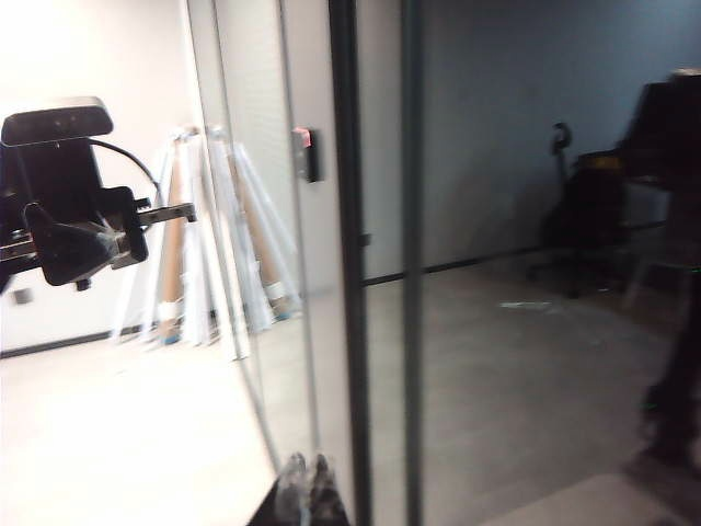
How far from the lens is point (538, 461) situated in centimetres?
104.6

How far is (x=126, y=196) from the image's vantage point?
1.364 feet

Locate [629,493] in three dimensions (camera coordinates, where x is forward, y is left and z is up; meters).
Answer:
(0.953, -0.520, -0.443)

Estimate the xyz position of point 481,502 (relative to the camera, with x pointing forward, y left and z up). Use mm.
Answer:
(948, -236, -456)

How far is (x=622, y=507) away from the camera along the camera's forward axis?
92.3 cm

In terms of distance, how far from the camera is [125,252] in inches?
16.36

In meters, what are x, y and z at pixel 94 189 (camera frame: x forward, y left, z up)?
(0.397, 0.208, 0.057)

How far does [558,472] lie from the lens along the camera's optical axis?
1.016 m

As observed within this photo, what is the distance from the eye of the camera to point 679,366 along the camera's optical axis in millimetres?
912

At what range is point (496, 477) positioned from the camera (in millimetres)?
1008

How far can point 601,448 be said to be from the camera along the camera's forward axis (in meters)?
1.077

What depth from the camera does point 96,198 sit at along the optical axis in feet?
1.298
